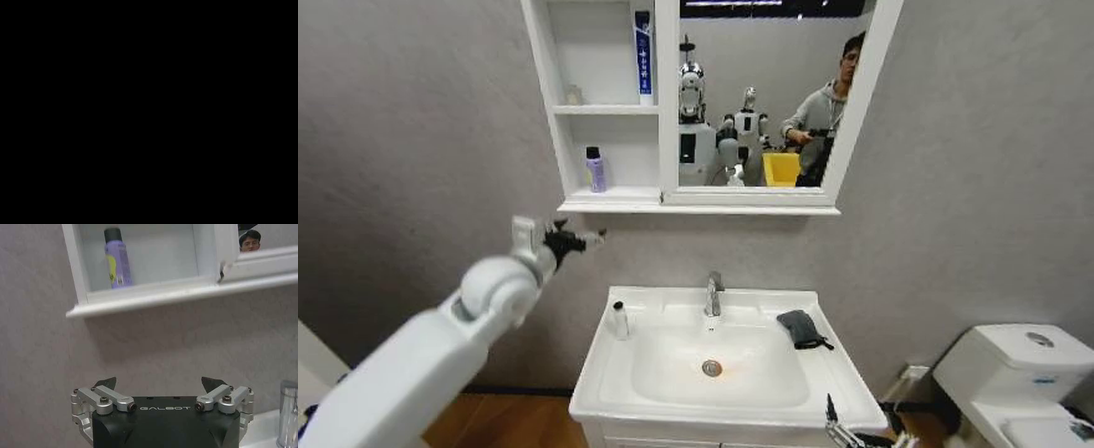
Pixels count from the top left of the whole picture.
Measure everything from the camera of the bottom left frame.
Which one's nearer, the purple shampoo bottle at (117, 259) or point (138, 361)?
the purple shampoo bottle at (117, 259)

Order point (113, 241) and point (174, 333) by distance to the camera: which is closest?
point (113, 241)

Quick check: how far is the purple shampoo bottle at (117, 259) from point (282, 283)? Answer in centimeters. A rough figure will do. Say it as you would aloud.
thirty-five centimetres

